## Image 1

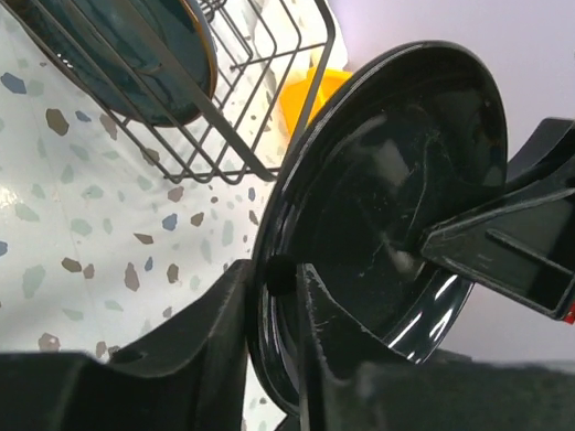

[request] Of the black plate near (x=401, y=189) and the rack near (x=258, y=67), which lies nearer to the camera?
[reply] the black plate
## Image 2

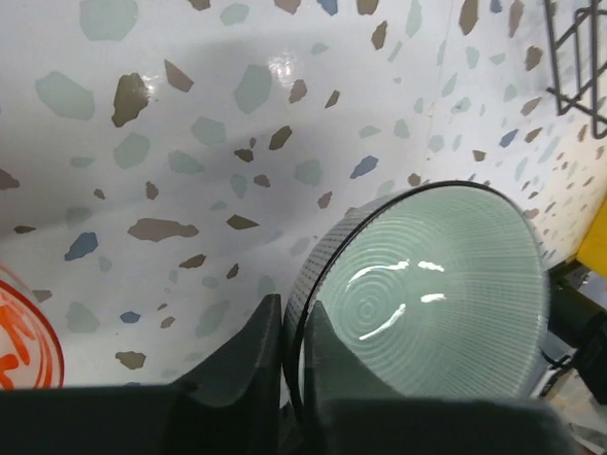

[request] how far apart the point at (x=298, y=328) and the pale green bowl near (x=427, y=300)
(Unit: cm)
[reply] approximately 9.2 cm
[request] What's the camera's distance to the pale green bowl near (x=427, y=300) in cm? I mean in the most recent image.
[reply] approximately 18.0 cm
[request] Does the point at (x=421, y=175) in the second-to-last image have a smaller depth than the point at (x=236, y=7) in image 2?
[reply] no
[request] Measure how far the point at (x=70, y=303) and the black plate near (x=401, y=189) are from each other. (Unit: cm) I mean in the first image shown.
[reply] approximately 21.8 cm
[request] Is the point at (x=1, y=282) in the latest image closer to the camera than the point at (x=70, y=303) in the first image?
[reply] yes
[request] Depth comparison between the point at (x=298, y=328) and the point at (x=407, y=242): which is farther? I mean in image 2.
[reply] the point at (x=407, y=242)
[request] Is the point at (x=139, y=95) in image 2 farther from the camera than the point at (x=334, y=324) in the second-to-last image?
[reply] yes
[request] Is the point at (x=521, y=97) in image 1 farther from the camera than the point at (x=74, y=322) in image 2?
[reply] yes
